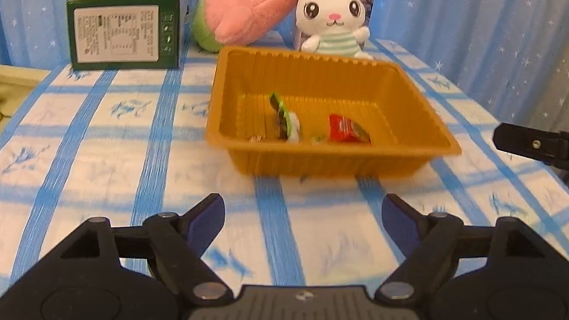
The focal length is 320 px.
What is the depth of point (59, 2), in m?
0.783
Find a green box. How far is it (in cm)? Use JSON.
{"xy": [127, 21], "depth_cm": 44.7}
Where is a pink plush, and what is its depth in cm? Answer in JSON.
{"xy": [235, 13], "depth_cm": 54.2}
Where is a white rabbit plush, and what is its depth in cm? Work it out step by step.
Pixel: (330, 13)
Edges: (296, 23), (365, 14)
Apparent size = √((365 - 296)² + (23 - 14)²) = 70 px
True size ≈ 12.4 cm
Depth = focal length · true size / apparent size = 320 · 12.4 / 70 = 56.7 cm
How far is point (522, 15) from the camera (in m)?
0.828
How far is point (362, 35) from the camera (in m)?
0.556
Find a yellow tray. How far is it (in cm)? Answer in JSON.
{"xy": [375, 93], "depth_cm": 50.1}
